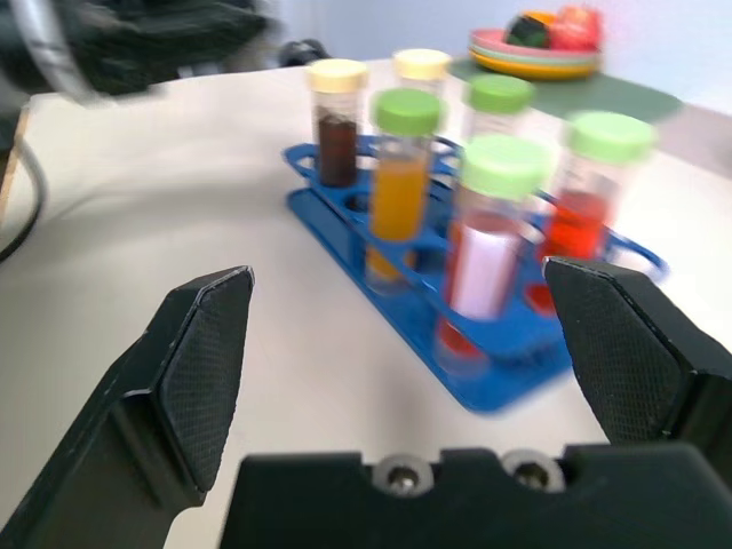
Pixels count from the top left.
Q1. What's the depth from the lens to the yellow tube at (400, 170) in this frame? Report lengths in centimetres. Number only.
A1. 23

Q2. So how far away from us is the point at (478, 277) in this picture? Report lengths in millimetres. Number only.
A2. 189

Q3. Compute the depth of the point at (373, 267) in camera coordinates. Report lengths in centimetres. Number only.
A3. 26

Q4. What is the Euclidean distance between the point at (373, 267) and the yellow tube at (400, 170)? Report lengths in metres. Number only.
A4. 0.06

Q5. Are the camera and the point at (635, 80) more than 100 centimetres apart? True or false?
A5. false

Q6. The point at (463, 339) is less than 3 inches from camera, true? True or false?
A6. false

